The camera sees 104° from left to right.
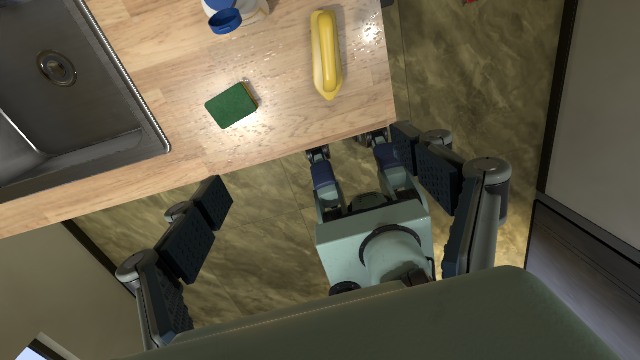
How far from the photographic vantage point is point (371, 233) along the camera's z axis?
570mm

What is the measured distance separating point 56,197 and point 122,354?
1.846 metres

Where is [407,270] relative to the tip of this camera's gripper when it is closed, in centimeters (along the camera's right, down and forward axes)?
(18.2, 18.6, 32.8)

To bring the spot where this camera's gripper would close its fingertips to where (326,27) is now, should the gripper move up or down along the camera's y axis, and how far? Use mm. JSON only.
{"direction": "up", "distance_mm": 255}

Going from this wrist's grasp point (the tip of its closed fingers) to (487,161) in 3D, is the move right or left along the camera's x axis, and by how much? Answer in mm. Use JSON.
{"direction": "right", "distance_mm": 74}

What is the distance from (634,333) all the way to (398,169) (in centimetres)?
183.5

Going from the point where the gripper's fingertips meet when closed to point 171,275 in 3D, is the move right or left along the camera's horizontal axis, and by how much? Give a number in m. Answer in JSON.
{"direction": "left", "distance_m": 0.060}

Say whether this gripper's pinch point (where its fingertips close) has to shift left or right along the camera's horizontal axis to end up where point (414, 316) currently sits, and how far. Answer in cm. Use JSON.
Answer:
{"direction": "right", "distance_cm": 2.4}

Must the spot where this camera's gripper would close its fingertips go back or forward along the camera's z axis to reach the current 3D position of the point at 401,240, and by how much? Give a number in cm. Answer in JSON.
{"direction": "forward", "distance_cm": 36.5}

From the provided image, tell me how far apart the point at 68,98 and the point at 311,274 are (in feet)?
6.083

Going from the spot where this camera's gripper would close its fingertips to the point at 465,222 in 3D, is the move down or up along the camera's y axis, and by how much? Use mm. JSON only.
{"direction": "down", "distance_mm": 20}

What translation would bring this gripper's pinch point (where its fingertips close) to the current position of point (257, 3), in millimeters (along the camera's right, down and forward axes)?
(-81, -248, 192)

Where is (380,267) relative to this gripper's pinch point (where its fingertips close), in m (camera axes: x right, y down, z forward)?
(0.135, 0.189, 0.353)

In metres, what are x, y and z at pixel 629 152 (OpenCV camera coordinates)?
(1.492, -0.133, 1.212)

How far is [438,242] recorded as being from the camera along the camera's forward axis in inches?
79.94

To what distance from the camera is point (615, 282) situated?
1.448m

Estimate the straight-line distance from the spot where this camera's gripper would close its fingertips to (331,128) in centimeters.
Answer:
44.9

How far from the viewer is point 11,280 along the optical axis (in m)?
1.353

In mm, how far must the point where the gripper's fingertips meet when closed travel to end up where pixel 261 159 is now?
480

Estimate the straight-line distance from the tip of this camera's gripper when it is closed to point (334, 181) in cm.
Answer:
73.8
